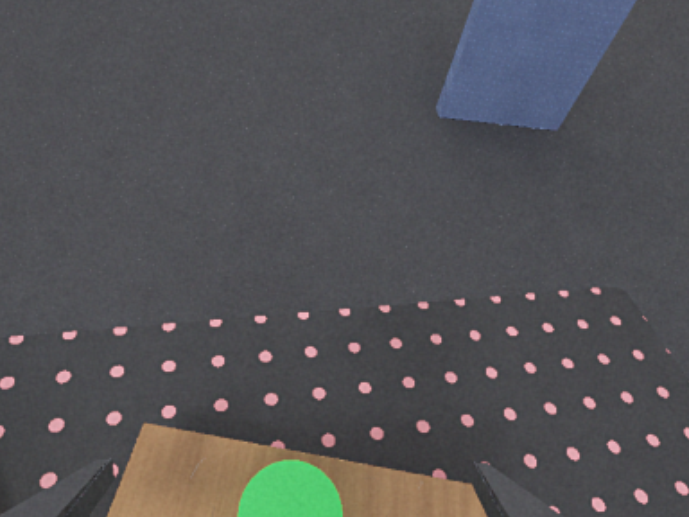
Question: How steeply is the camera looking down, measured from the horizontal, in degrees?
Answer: 47

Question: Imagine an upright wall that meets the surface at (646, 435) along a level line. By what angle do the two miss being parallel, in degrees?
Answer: 90

